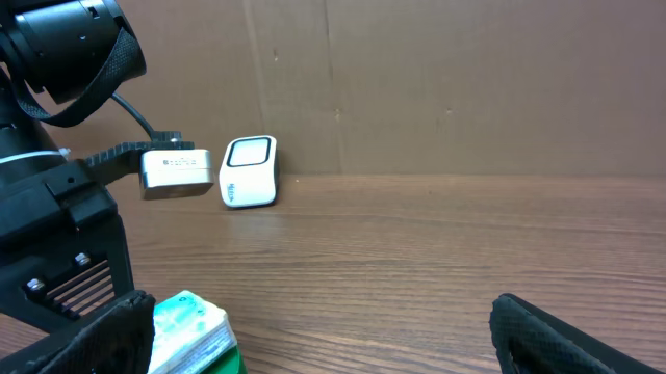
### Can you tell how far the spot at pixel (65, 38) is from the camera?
0.186m

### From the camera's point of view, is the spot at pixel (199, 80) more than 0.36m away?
Yes

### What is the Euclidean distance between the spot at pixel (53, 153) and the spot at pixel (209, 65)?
0.498m

